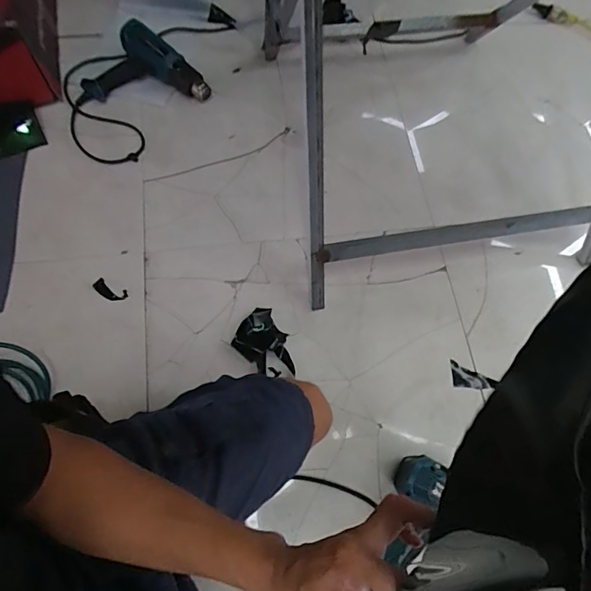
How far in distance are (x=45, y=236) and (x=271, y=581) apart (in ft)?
2.590

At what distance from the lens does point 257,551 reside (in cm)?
34.4

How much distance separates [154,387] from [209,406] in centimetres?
26.4

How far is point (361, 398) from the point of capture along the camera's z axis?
0.810m

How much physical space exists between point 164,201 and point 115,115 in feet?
0.748

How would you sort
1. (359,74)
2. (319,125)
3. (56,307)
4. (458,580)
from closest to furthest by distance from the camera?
(458,580) → (319,125) → (56,307) → (359,74)

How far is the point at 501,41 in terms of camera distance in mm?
1074

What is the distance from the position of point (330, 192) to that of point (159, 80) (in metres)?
0.453

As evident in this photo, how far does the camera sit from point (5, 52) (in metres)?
0.798

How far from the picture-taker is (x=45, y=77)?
0.889m

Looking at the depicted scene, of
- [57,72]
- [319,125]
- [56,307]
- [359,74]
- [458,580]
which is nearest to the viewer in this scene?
[458,580]

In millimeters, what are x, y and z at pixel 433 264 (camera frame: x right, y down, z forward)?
(282, -64, 917)

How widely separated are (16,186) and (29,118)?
14.6 cm

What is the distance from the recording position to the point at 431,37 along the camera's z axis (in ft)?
3.508

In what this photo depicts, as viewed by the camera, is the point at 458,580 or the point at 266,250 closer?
the point at 458,580

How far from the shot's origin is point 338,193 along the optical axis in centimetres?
94.9

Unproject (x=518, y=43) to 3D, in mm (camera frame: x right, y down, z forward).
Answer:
(530, -601, 1066)

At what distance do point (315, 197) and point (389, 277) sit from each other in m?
0.266

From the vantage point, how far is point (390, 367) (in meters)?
0.831

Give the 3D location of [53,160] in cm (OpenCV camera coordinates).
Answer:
(-50.3, -28.1, 93.0)

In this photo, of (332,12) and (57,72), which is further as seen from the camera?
(332,12)

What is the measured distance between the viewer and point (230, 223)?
893mm
